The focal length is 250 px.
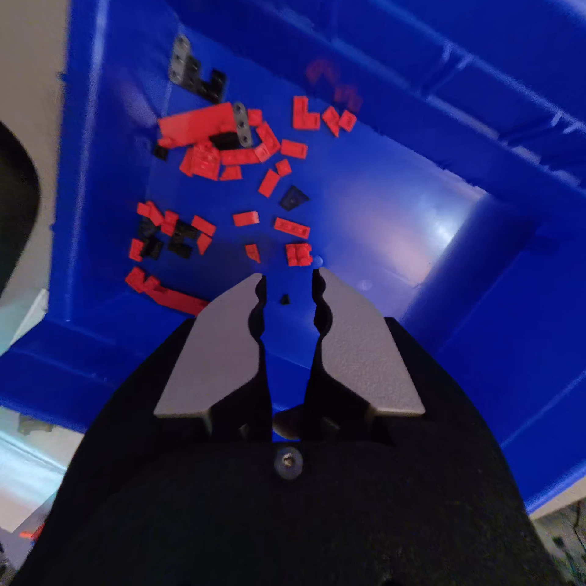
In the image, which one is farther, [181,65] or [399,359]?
[181,65]

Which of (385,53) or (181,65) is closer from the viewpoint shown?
(385,53)

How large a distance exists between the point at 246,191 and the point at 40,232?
163mm

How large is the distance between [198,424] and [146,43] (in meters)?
0.18

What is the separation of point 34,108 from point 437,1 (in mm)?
228

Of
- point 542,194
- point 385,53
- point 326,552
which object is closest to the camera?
point 326,552

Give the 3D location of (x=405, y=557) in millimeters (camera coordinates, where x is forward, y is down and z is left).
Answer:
(39, 41, -18)

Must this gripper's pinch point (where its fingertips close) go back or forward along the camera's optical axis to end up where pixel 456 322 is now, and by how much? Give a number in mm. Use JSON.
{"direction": "forward", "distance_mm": 57}

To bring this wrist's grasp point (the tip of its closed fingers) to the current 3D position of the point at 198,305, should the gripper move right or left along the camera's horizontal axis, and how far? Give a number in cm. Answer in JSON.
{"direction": "left", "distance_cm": 7.6}

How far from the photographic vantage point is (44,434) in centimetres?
26.3

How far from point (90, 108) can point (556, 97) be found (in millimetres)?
188

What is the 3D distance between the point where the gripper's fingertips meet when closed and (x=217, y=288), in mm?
81

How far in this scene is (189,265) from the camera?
0.19 meters

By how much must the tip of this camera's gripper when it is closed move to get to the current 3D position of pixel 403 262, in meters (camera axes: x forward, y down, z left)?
(0.041, -0.013, -0.084)

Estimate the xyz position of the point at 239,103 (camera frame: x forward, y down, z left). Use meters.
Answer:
(0.149, -0.115, 0.033)

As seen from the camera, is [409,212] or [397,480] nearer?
[397,480]

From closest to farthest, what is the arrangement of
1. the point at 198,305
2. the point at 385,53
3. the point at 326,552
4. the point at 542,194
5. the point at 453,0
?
1. the point at 326,552
2. the point at 453,0
3. the point at 385,53
4. the point at 542,194
5. the point at 198,305

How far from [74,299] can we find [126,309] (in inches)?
1.36

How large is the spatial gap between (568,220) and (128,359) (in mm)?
285

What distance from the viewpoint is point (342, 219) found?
0.17 meters

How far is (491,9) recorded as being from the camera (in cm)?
6.8

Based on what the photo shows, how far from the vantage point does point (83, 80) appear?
112mm

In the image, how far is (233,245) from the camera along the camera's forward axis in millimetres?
185

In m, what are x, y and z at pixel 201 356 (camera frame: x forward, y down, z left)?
(0.078, 0.020, 0.029)

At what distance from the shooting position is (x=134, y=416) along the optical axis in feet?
0.20

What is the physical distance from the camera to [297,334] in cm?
21.0

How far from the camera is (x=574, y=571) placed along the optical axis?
148.2 centimetres
